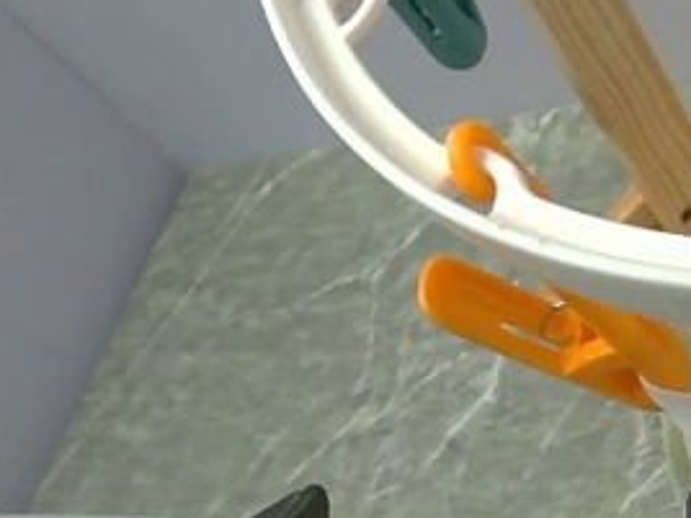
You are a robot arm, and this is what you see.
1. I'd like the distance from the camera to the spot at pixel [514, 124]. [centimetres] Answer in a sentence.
The spot at pixel [514, 124] has a depth from the camera of 84.3 centimetres.
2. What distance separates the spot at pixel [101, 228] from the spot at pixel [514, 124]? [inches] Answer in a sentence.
The Euclidean distance from the spot at pixel [101, 228] to the spot at pixel [514, 124] measures 17.6 inches.
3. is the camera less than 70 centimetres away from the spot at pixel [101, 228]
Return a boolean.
false
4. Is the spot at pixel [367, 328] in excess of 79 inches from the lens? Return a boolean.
false
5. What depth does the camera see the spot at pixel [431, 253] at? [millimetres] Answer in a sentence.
From the lens, the spot at pixel [431, 253] is about 815 millimetres away.
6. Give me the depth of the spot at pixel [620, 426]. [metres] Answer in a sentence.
The distance between the lens and the spot at pixel [620, 426] is 0.608 metres.
